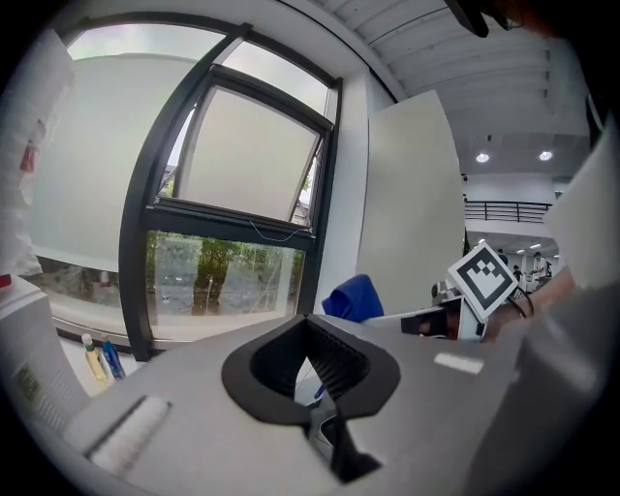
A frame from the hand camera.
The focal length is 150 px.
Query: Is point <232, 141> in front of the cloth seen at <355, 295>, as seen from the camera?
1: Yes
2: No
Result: 2: No
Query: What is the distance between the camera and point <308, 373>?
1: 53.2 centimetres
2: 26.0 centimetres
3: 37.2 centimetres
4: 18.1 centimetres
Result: 1: 53.2 centimetres
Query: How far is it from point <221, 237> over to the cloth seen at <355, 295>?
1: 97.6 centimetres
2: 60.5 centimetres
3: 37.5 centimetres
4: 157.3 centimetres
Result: 2: 60.5 centimetres
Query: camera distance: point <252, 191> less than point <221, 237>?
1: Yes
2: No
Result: 2: No
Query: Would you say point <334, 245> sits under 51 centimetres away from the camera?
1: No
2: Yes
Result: 1: No
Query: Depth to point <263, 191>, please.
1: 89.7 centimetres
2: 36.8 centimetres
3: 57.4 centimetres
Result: 1: 89.7 centimetres
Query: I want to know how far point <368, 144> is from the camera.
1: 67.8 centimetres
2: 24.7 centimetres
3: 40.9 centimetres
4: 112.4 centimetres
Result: 1: 67.8 centimetres
